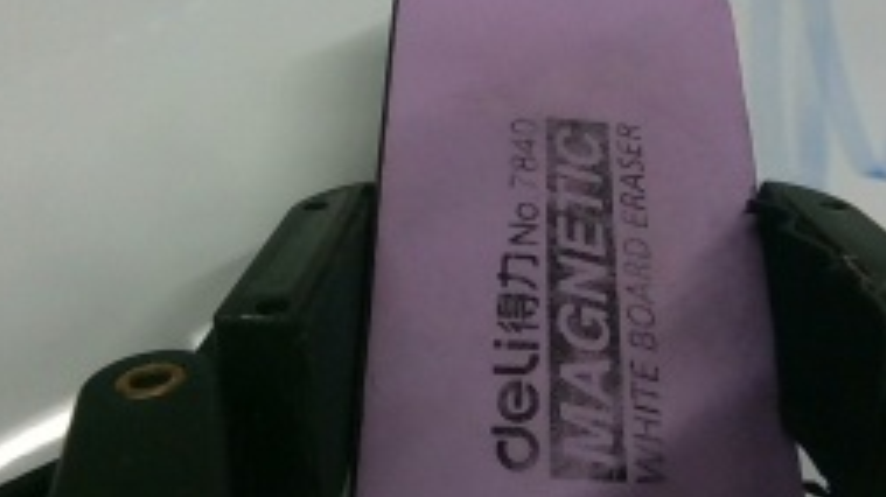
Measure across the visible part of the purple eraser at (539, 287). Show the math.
True span ≈ 4.4 cm
Opposite edges: (376, 287), (765, 287)
Span in pixels = 765 − 376 = 389 px
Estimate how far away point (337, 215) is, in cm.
8.5
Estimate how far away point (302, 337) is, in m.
0.067
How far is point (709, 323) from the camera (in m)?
0.085
